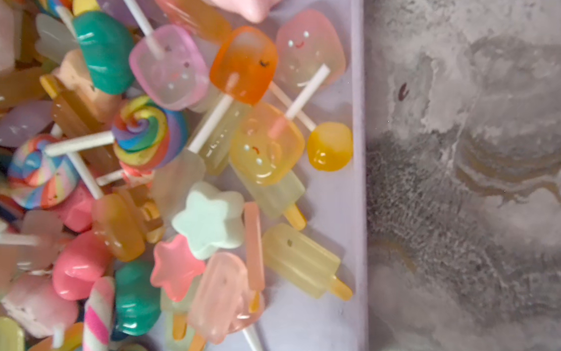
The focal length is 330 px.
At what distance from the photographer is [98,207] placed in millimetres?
130

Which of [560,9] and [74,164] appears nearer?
[560,9]

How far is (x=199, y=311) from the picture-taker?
0.120 metres

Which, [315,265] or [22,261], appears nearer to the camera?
[315,265]

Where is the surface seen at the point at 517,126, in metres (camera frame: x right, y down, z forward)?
(0.070, -0.014, 0.088)

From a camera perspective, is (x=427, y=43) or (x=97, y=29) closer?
(x=427, y=43)

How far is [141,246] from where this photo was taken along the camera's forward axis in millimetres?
131

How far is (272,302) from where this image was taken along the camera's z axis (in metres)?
0.124

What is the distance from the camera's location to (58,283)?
5.22 inches

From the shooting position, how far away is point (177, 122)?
0.393 ft

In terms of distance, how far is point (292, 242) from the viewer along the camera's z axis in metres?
0.114

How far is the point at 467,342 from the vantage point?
0.097m

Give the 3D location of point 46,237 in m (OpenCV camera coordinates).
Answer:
(-0.079, 0.021, 0.135)

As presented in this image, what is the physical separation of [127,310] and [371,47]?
11.6 centimetres

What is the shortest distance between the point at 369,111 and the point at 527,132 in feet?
0.158

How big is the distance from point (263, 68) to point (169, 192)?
0.050 m

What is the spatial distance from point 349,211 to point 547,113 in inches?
2.56

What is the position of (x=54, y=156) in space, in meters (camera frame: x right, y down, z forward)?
(-0.075, -0.005, 0.135)

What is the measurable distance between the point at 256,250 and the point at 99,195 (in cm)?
5.9

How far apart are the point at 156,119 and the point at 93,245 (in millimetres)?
50

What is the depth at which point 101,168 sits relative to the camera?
0.134 meters
